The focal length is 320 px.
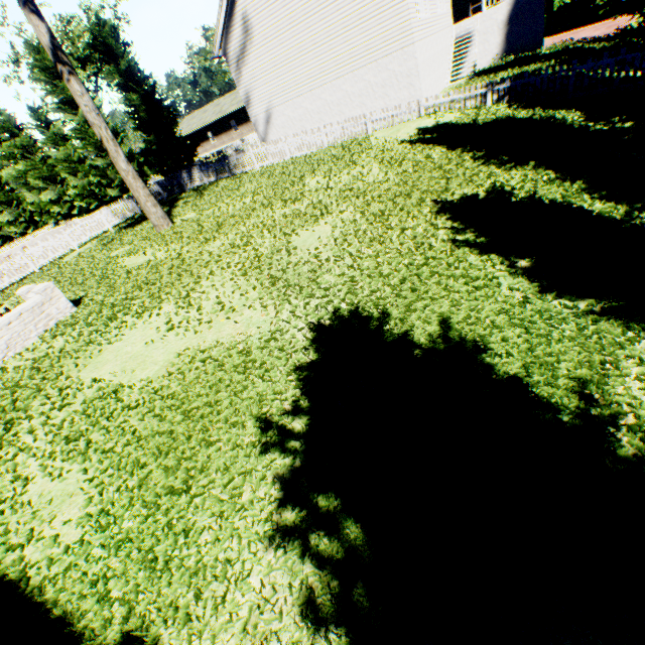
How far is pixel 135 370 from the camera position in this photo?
19.3 ft

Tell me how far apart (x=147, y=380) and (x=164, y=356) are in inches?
22.6

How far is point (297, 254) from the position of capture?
761 centimetres

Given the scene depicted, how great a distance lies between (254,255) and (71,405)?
4862mm

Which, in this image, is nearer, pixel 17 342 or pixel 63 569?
pixel 63 569

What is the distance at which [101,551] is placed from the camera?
11.2ft

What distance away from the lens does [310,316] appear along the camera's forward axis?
5.63 m

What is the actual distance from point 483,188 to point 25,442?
1040 cm

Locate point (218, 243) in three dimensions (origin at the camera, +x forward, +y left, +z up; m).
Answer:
(10.18, 3.29, 2.50)

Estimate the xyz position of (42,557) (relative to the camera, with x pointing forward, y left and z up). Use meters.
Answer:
(3.50, 3.04, -2.56)

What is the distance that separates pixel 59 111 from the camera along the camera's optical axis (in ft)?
90.9

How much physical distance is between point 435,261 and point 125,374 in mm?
6072

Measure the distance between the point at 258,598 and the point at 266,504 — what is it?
757 millimetres

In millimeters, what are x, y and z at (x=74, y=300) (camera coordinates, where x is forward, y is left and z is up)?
(10500, 8088, 705)

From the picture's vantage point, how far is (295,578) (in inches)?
111

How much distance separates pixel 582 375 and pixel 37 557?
6.36 m

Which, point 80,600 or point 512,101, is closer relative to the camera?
point 80,600

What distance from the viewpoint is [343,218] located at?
27.6 ft

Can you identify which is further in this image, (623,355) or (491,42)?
(491,42)

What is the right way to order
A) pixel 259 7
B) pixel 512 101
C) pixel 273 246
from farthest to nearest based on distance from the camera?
pixel 259 7, pixel 512 101, pixel 273 246

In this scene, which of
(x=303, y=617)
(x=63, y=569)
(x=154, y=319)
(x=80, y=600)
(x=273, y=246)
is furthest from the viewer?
(x=273, y=246)

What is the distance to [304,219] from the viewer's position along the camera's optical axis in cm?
925

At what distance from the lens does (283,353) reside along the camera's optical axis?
16.7 feet
